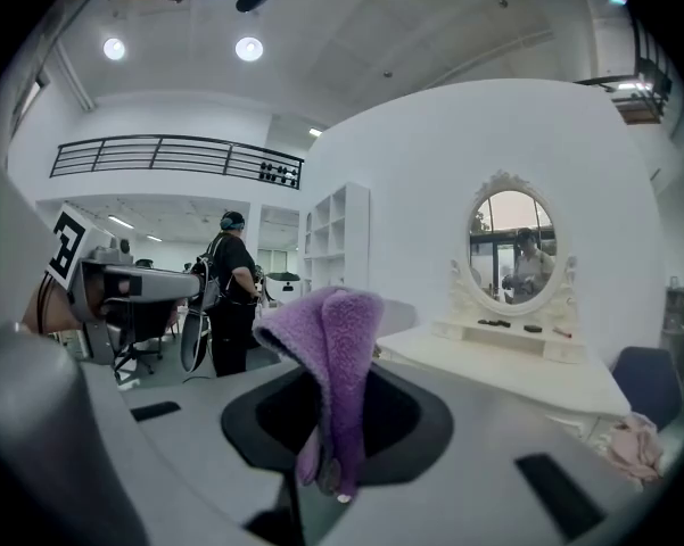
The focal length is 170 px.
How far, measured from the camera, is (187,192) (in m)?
2.172

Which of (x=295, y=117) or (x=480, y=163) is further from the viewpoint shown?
(x=295, y=117)

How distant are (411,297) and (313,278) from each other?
1.176m

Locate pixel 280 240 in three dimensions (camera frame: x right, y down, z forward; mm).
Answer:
(-1720, -914, 4606)

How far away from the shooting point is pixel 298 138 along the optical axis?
11.506 feet

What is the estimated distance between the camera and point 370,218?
58.63 inches

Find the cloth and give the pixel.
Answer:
[330, 336]

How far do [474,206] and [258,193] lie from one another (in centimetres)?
319.6

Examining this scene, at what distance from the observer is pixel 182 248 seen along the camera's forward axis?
3774 mm

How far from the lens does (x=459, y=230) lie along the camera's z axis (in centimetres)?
83.6

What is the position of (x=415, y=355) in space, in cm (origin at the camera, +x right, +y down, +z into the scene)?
(29.1, 32.3, 60.7)

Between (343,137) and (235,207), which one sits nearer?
(343,137)

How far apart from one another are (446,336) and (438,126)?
132.4 cm

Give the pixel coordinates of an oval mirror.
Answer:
(516,243)

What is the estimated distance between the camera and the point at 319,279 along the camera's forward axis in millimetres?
2006

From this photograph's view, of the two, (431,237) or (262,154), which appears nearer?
(431,237)

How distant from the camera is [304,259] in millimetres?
2224

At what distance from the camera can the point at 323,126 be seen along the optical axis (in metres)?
3.495

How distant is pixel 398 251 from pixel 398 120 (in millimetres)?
1161
